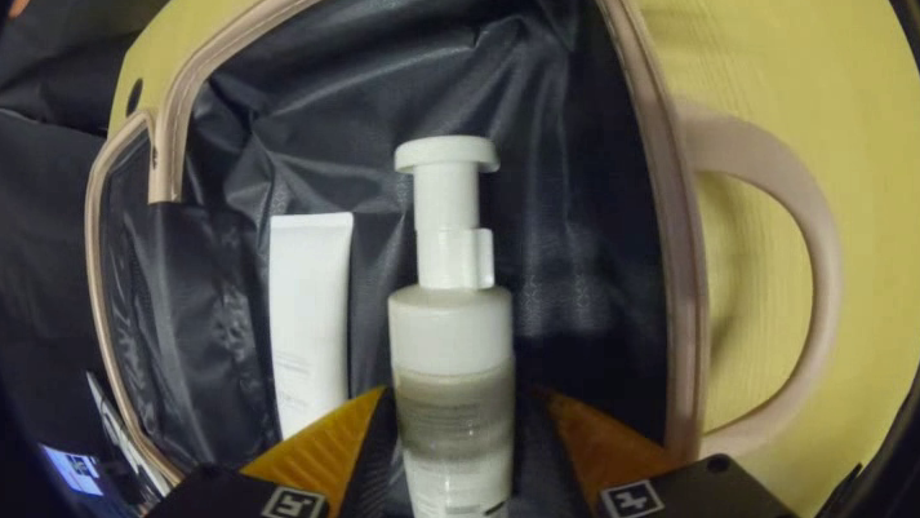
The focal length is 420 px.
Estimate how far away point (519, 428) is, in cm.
12.2
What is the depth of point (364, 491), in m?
0.078
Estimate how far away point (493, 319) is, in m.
0.109
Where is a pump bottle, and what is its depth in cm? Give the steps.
Position in the image: (452, 384)
Opposite edges: (390, 346), (513, 339)
Size in pixels = √((513 − 390)² + (346 − 339)²) = 123 px
Physical size ≈ 3.4 cm
Depth = focal length × physical size ÷ size in pixels = 420 × 3.4 ÷ 123 = 11.6 cm
